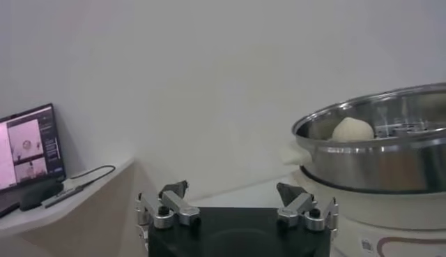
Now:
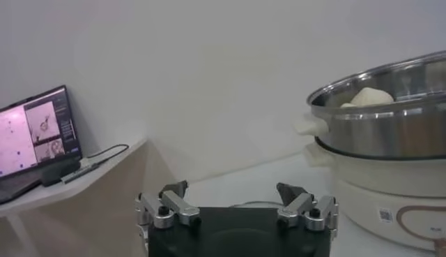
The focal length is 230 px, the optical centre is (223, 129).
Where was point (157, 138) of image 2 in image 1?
[145, 159]
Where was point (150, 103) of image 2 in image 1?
[139, 124]
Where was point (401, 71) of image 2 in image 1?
[378, 102]
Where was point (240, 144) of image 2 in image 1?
[228, 166]
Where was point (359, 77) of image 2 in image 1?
[341, 106]
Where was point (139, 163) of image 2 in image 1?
[125, 183]
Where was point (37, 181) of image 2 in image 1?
[15, 205]
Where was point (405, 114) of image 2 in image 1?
[383, 150]
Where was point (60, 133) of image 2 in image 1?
[43, 151]
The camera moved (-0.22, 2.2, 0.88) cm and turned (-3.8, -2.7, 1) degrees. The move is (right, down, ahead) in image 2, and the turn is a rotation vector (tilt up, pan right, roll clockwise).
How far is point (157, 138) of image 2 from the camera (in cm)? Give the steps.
Same point in image 1: (145, 159)
Lens distortion: small
Corrected for the turn = (145, 159) rotated by (3.8, 2.7, -1) degrees = (158, 145)
Parallax in y = 145 − 138 = 7 px, too small to triangulate
Depth by eye ≈ 78.7 cm
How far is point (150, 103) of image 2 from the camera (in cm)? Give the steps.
Same point in image 1: (139, 124)
Lens distortion: small
Corrected for the turn = (139, 124) rotated by (3.8, 2.7, -1) degrees = (151, 110)
Parallax in y = 110 − 103 = 7 px, too small to triangulate
Depth by eye ≈ 76.2 cm
